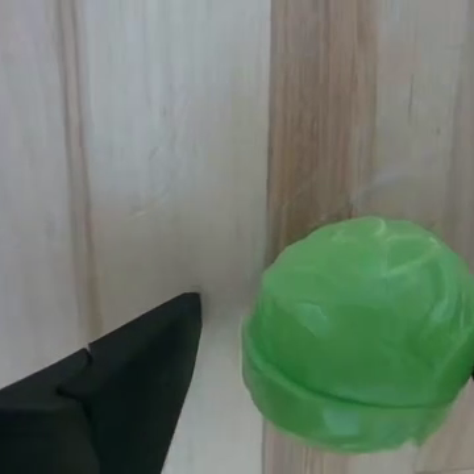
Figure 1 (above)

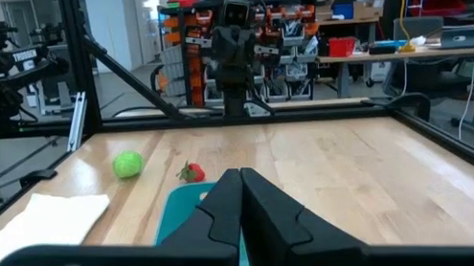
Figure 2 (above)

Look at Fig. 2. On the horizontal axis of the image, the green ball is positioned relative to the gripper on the left.
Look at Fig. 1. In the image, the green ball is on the right.
